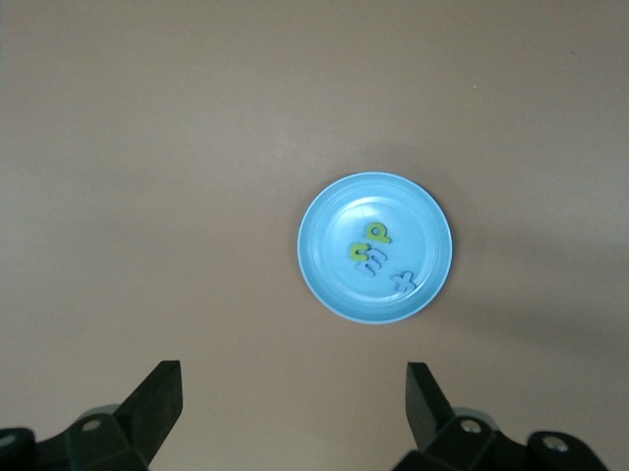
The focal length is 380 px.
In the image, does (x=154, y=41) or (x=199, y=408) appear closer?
(x=154, y=41)

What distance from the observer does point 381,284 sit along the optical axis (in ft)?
1.691

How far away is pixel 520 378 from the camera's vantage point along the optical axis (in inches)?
19.48

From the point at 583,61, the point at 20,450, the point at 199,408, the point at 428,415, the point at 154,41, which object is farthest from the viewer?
the point at 199,408

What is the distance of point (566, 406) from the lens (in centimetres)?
48.6

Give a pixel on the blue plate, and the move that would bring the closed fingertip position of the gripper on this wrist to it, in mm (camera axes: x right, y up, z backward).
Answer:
(333, 285), offset (32, 0, -363)

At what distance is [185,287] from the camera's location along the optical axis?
0.593m

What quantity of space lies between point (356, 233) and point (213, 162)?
23.3 centimetres

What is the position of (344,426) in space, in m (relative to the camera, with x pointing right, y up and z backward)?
(0.040, -0.276, -0.559)

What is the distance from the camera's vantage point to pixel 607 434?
0.478m

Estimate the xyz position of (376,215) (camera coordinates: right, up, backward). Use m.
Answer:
(0.078, 0.032, -0.505)

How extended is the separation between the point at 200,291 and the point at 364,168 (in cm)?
31.0

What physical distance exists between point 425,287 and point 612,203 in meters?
0.240

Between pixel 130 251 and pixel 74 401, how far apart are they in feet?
1.005

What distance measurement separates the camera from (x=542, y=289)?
1.564ft

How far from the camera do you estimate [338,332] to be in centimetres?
54.4

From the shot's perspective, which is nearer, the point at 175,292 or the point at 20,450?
the point at 20,450

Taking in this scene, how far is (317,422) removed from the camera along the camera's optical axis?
0.568 metres
